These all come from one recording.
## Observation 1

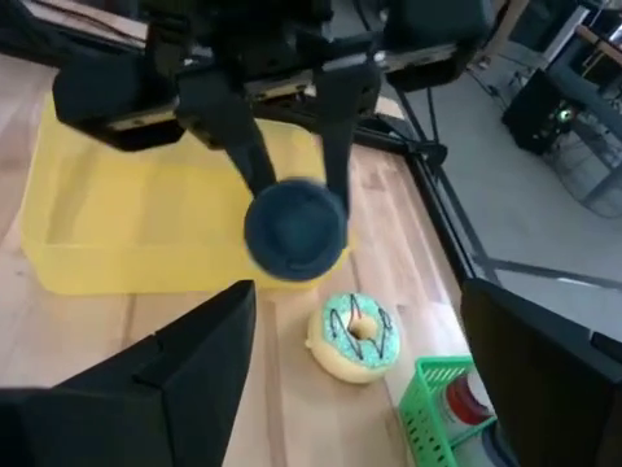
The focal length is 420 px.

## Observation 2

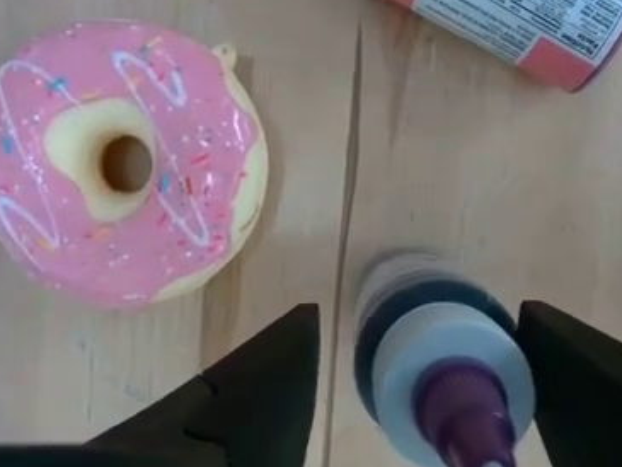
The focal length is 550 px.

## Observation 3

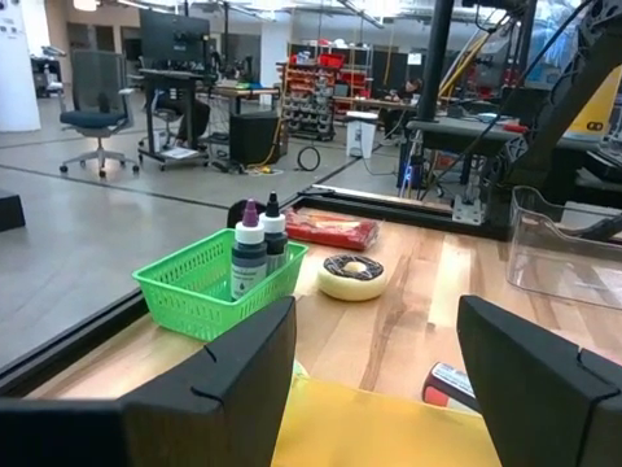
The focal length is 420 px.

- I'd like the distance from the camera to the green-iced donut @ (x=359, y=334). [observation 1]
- roughly 37.3 centimetres
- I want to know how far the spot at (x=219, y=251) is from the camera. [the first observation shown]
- roughly 32.4 centimetres
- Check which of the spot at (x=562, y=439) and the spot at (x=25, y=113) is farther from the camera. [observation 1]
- the spot at (x=25, y=113)
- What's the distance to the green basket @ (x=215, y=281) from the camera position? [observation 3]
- roughly 49.7 centimetres
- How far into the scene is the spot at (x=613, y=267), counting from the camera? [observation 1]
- roughly 243.6 centimetres
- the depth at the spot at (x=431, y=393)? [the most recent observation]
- roughly 31.3 centimetres
